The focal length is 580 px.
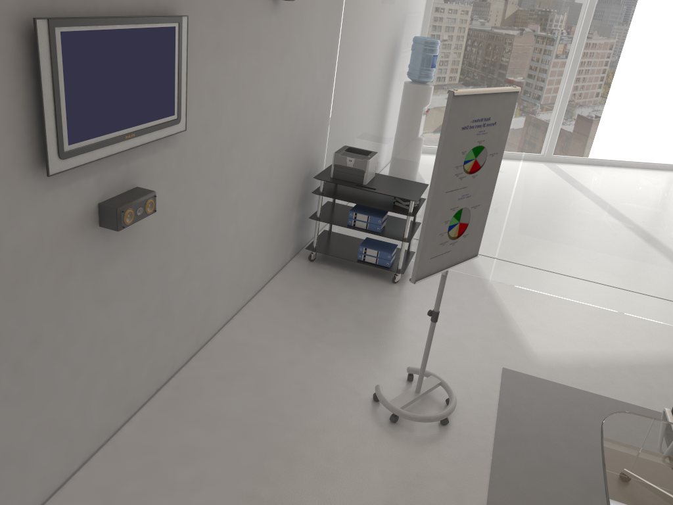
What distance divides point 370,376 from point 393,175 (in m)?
2.32

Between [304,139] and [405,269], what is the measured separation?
153cm

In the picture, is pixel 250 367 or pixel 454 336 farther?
pixel 454 336

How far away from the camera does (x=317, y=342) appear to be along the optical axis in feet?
14.6

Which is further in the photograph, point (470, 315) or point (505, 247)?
point (505, 247)

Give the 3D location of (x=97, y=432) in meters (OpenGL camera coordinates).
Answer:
(-1.30, -0.98, -3.18)

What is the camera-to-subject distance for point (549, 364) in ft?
15.0

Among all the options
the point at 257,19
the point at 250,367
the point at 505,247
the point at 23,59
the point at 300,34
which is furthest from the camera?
the point at 505,247

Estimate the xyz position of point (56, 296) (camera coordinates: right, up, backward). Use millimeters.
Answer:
(-1250, -198, -2605)

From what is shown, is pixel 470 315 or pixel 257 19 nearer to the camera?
pixel 257 19

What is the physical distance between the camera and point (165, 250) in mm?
3397

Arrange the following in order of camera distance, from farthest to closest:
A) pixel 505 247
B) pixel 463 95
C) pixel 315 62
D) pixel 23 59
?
1. pixel 505 247
2. pixel 315 62
3. pixel 463 95
4. pixel 23 59

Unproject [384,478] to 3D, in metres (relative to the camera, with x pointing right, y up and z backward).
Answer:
(0.27, -1.28, -3.30)

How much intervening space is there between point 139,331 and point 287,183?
2153 millimetres

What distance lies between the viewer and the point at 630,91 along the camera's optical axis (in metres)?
4.84

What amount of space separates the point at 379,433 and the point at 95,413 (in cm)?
166

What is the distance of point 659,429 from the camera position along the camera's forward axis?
9.34 ft

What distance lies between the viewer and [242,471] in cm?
322

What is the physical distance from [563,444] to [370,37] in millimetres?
3754

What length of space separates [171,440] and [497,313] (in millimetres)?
3082

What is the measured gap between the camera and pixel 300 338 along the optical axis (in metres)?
4.47

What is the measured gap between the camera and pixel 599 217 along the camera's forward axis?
5.29m

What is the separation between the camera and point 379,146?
5.68 m
